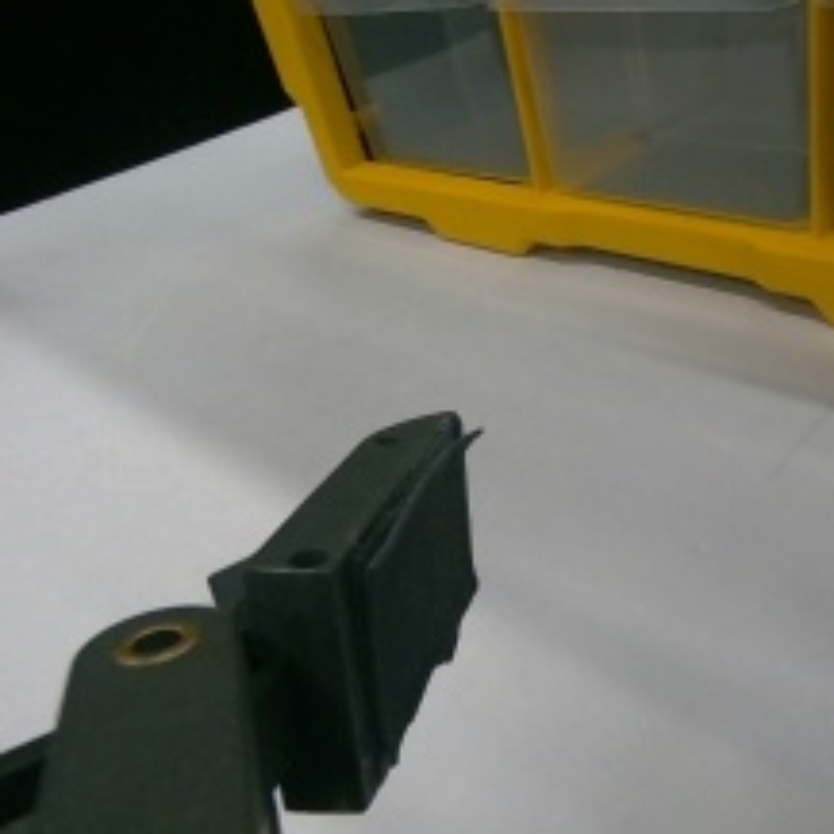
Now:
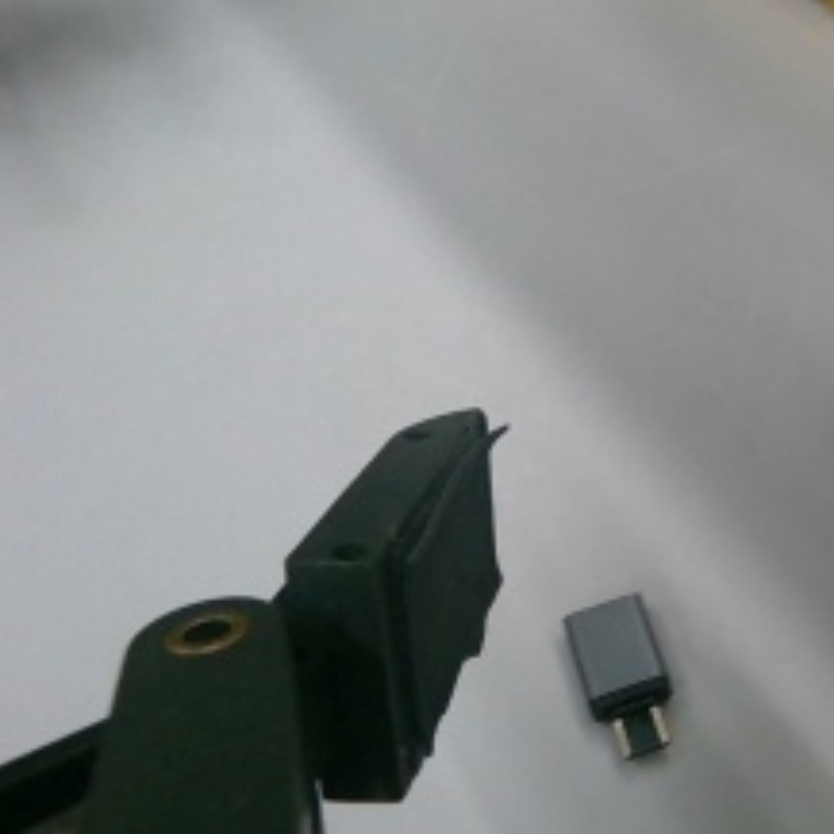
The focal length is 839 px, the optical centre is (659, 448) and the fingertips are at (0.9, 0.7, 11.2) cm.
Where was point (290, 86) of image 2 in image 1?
[21, 346]
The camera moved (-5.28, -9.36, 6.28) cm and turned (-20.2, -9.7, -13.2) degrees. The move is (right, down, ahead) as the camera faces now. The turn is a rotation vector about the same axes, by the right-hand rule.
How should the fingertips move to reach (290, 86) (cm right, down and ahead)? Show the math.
In image 1: (21, 346)
Lens distortion: small
With the camera's turn undone = (21, 346) rotated by (20.2, 9.7, 13.2) degrees = (226, -89)
Parallax in y = -89 - 86 = -175 px
Pixels from centre = -89 - 448 = -537 px
Depth = (focal length * move down - pixels from centre * move ahead) / parallax = (839 * (-9.36) - (-537) * 6.28) / (-175) = (-7853.04 - (-3372.36)) / (-175) = -4480.68 / (-175) = 25.6 cm
Right of the camera ~ -11.4 cm
Down from the camera ~ -11.2 cm
Offset = (right, down, depth) - fingertips = (-11.4, -11.2, 25.6) - (0.9, 0.7, 11.2) = (-12.3, -11.9, 14.4) cm
If I closed now, would that point be between the fingertips? no
